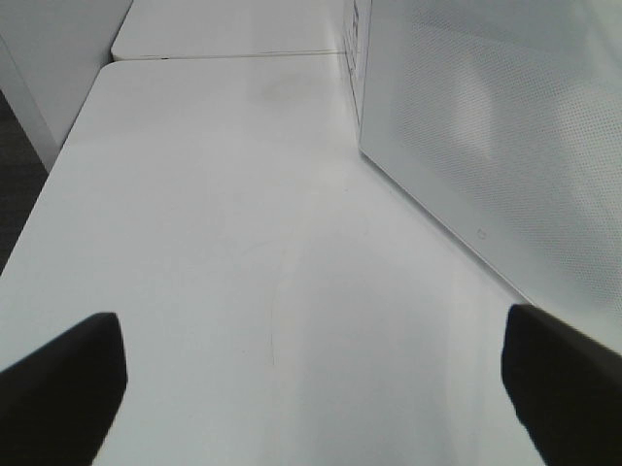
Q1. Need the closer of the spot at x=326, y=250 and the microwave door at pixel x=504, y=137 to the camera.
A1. the microwave door at pixel x=504, y=137

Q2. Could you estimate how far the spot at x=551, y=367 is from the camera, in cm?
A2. 10.0 centimetres

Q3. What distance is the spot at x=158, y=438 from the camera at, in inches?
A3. 13.5 inches

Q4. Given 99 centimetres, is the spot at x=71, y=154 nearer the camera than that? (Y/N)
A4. Y

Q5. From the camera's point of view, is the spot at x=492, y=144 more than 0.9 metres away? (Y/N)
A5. N

